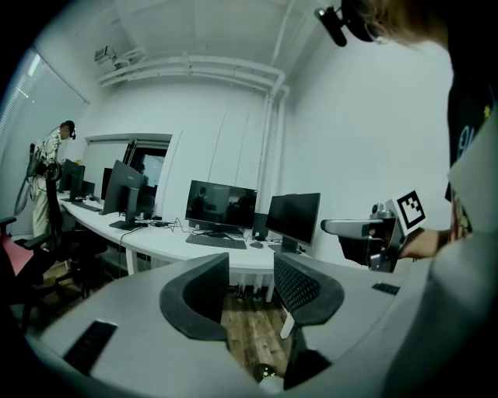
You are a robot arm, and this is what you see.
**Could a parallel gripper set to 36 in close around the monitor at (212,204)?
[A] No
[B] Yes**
B

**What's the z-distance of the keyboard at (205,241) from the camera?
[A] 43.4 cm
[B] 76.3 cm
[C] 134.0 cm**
B

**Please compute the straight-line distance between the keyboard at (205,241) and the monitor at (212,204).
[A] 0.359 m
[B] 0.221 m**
A

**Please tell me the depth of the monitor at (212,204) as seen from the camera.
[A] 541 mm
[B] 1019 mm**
B

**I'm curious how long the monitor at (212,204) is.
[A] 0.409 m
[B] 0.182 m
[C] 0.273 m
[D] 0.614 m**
D

